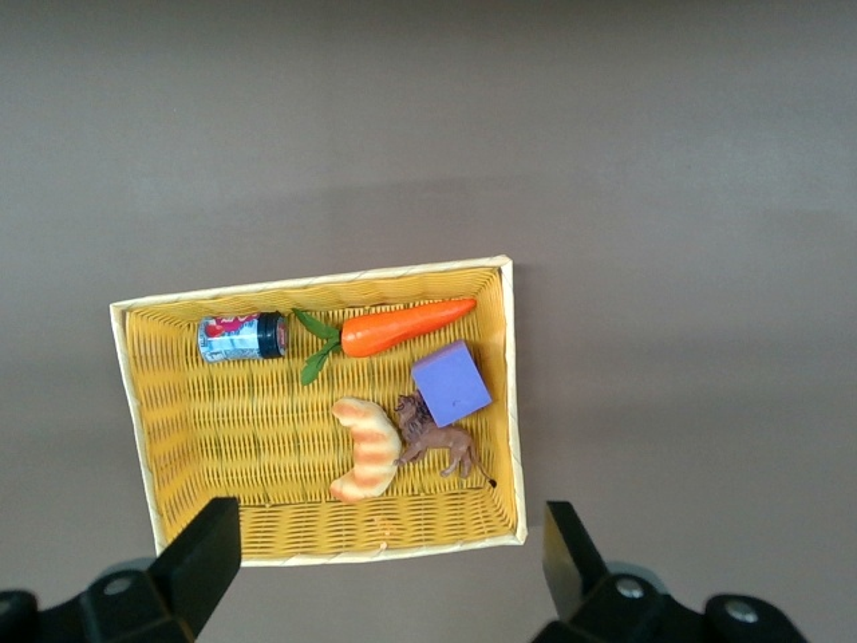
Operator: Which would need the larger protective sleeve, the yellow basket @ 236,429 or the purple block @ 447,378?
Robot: the yellow basket
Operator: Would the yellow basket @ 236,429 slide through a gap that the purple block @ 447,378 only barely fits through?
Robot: no
